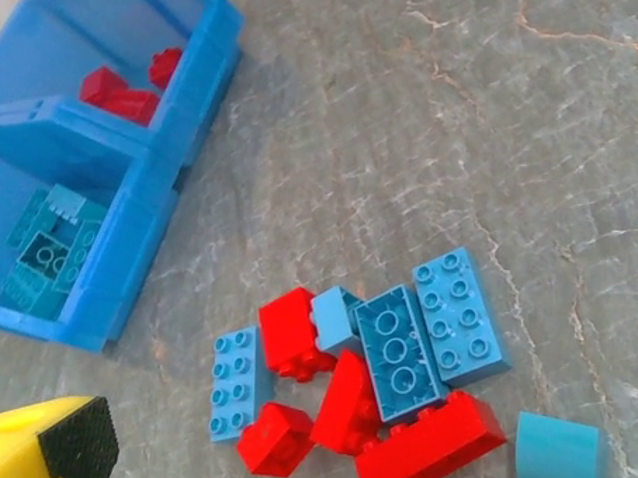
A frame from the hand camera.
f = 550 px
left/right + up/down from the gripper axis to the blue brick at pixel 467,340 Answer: Right: 4.2 centimeters; down: 9.8 centimeters
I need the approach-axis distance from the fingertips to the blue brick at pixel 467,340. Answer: Roughly 14.7 centimeters
